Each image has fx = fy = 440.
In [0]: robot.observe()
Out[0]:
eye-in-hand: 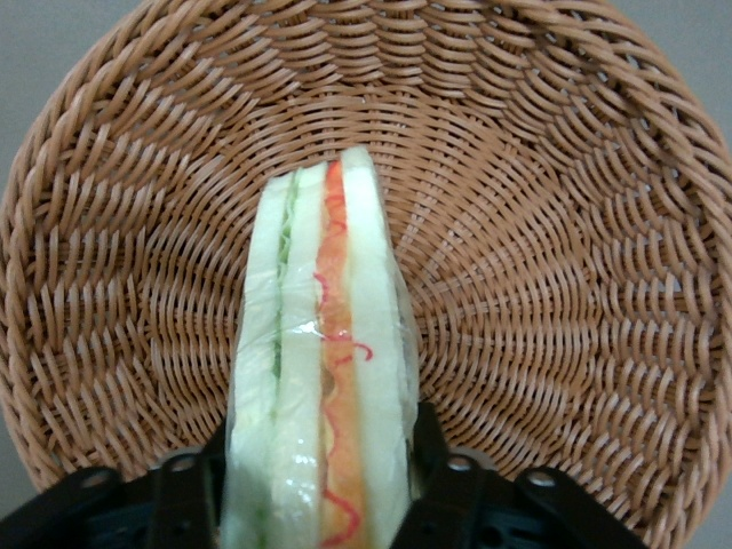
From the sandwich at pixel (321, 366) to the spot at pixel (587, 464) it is 5.8 inches.
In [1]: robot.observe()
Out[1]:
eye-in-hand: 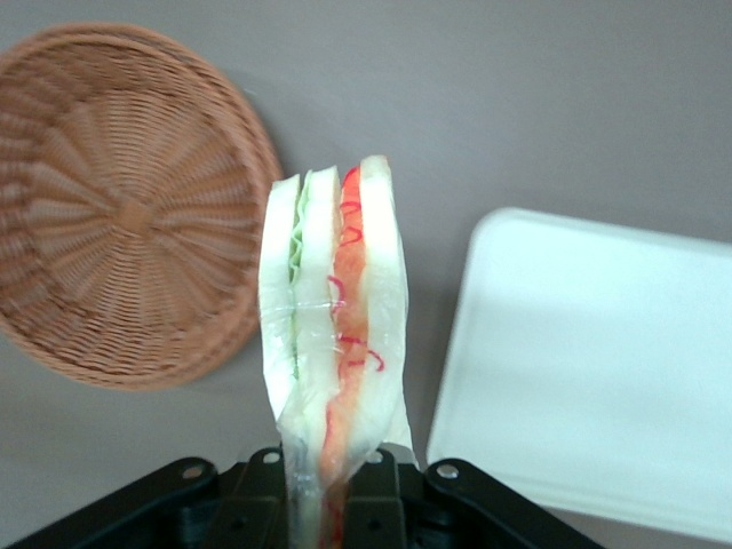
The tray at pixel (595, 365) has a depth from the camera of 15.8 inches.
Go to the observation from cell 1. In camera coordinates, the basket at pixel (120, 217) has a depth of 15.5 inches.
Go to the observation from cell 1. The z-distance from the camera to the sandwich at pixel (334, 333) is 5.0 inches.
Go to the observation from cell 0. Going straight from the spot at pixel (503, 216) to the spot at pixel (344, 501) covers 5.4 inches.
